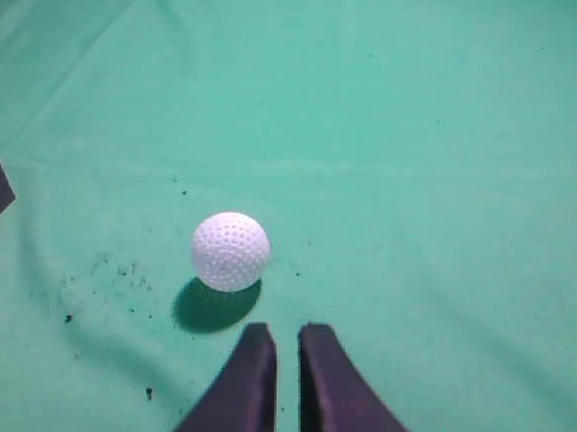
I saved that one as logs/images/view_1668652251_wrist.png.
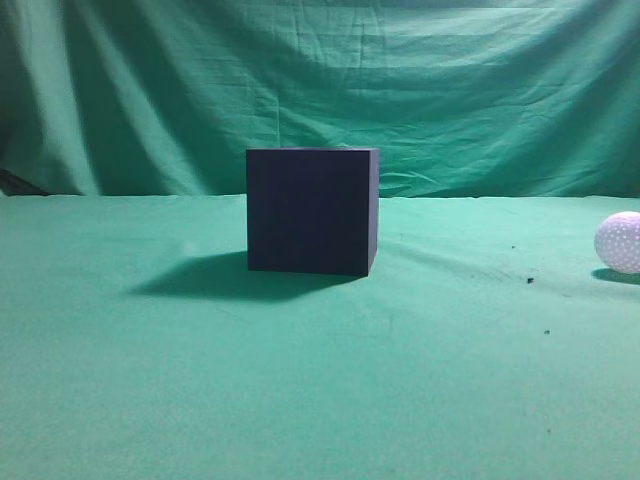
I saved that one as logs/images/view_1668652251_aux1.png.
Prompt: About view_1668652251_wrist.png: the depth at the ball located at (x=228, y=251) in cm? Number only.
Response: 28.9

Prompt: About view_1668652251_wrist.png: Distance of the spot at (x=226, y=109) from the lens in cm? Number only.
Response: 46.0

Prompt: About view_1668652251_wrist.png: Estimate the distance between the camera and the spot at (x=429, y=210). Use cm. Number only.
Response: 34.9

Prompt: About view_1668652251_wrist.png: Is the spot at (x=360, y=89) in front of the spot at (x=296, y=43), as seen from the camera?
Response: Yes

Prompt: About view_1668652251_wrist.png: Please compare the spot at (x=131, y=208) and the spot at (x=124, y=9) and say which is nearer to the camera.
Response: spot at (x=131, y=208)

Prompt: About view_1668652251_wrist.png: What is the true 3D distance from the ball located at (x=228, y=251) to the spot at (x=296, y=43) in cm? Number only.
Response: 30.0

